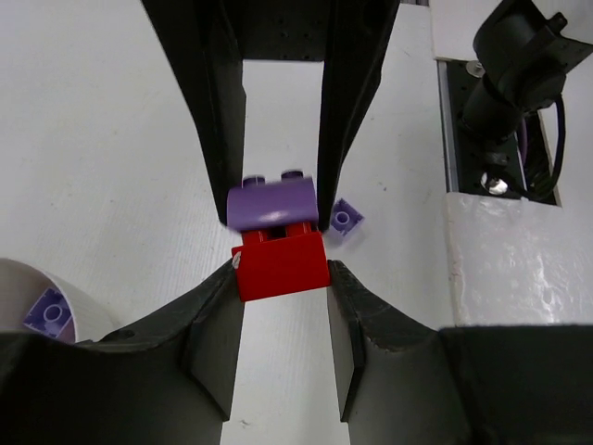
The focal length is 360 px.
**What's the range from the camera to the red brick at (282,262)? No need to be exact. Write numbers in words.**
Five inches

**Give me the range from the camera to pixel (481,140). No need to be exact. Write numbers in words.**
Sixteen inches

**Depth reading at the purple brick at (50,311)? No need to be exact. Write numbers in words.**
Eleven inches

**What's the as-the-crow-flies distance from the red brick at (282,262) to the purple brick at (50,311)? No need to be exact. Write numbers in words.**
Ten inches

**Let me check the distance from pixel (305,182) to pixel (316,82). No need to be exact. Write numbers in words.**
Fourteen inches

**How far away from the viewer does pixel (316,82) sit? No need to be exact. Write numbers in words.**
Eighteen inches

